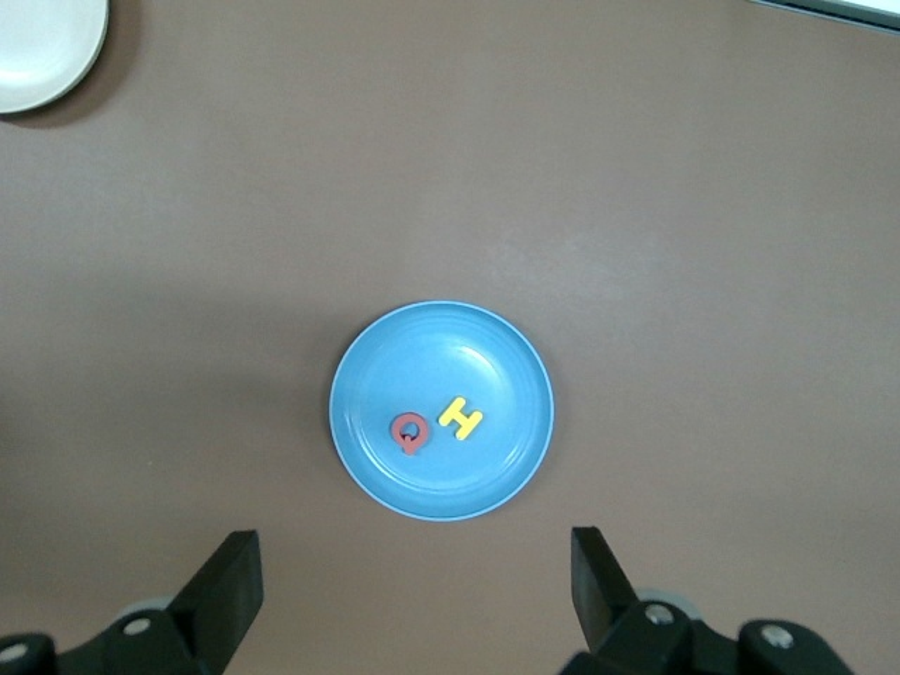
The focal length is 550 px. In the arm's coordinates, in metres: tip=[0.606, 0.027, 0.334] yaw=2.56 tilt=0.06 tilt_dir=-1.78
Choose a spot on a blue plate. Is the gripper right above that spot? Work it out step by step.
Blue plate: at (442, 394)
Going straight down, the gripper lands at: (445, 382)
Error right in the image: about -0.004 m
Error up in the image: about -0.011 m
Image right, in the arm's axes = (cos(yaw), sin(yaw)) = (cos(2.56), sin(2.56)) = (-0.836, 0.549)
Image up, in the arm's axes = (-sin(yaw), cos(yaw)) = (-0.549, -0.836)
Move = error right * image right + error up * image up = -0.004 * (-0.836, 0.549) + (-0.011) * (-0.549, -0.836) = (0.009, 0.007) m
Goal = tip + move = (0.606, 0.027) + (0.009, 0.007) = (0.615, 0.034) m
Length of the move = sqrt(0.009^2 + 0.007^2) = 0.011 m
Lined up (within 0.02 m)? 0.011 < 0.02, so yes
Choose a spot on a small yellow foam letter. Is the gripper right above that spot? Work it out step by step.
Small yellow foam letter: at (467, 422)
Going straight down, the gripper lands at: (445, 382)
Error right in the image: about 0.020 m
Error up in the image: about -0.036 m
Image right, in the arm's axes = (cos(yaw), sin(yaw)) = (cos(2.56), sin(2.56)) = (-0.836, 0.549)
Image up, in the arm's axes = (-sin(yaw), cos(yaw)) = (-0.549, -0.836)
Move = error right * image right + error up * image up = 0.020 * (-0.836, 0.549) + (-0.036) * (-0.549, -0.836) = (0.003, 0.041) m
Goal = tip + move = (0.606, 0.027) + (0.003, 0.041) = (0.609, 0.068) m
Length of the move = sqrt(0.003^2 + 0.041^2) = 0.041 m
Lined up (within 0.02 m)? 0.041 >= 0.02, so no
